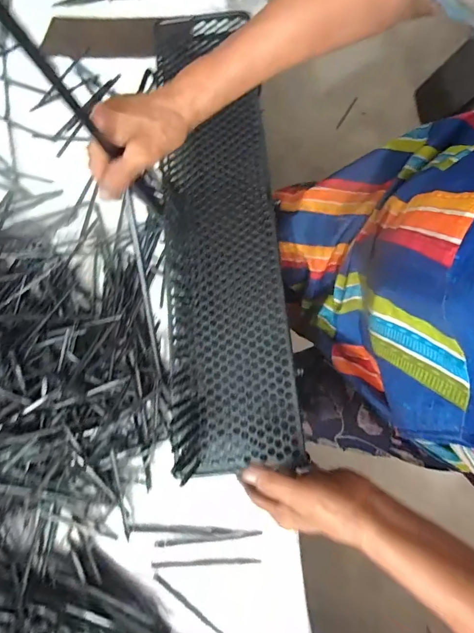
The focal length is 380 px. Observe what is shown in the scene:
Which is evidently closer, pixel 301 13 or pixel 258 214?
pixel 301 13

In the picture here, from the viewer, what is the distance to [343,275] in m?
0.52

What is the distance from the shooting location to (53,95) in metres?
0.60

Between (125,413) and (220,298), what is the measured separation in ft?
0.63

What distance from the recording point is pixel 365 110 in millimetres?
1077

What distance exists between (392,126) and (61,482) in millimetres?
1211

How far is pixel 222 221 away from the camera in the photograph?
47.5 centimetres

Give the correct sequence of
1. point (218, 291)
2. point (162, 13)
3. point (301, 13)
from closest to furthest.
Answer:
point (301, 13)
point (218, 291)
point (162, 13)

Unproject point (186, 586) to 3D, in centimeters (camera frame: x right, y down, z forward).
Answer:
(-6.0, 31.1, 54.2)

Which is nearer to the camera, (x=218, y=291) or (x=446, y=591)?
(x=446, y=591)

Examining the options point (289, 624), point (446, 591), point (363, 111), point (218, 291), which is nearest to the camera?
point (446, 591)

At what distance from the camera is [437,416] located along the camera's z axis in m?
0.28

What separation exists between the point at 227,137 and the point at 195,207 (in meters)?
0.11

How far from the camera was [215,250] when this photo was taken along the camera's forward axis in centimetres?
47.0

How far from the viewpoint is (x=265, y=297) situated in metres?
0.46

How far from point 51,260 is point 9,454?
250mm

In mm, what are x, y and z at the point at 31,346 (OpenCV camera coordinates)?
(-266, 30, 519)

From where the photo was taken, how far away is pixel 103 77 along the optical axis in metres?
0.59

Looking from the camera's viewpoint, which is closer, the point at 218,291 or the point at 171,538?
the point at 218,291

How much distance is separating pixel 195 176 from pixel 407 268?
0.30 m

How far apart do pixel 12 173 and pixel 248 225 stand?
0.42 meters

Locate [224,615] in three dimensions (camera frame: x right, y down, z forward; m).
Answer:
(-0.013, 0.338, 0.536)

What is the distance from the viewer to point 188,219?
18.68 inches
